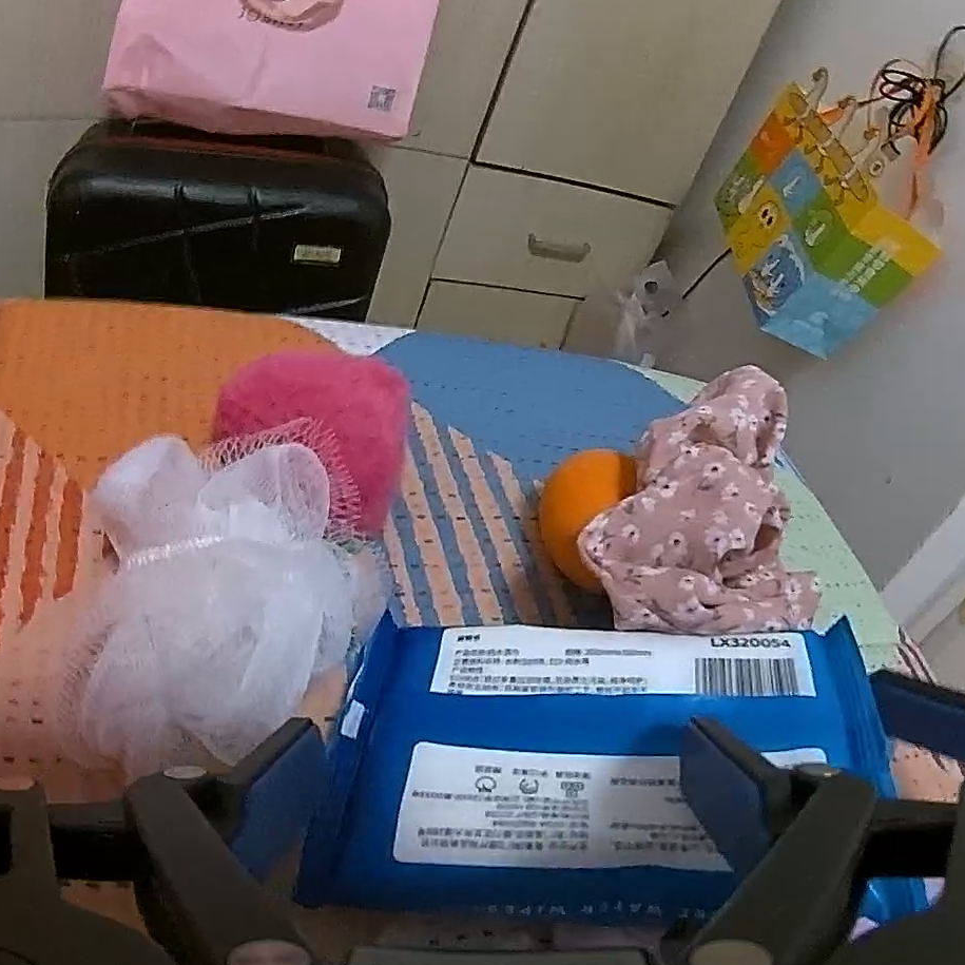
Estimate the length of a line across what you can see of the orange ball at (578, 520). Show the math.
Physical size ≈ 4.1 cm
Edge pixels: (561, 572), (603, 449)
Size in the image = √((603 - 561)² + (572 - 449)²) = 130 px
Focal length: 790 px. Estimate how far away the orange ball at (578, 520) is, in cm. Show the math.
Distance = focal length · physical size / size in the image = 790 · 4.1 / 130 = 24.9 cm
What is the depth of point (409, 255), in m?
1.036
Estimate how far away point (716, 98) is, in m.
0.962
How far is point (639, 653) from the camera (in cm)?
17.8
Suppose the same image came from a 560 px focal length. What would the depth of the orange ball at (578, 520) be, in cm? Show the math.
Distance = focal length · physical size / size in the image = 560 · 4.1 / 130 = 17.7 cm
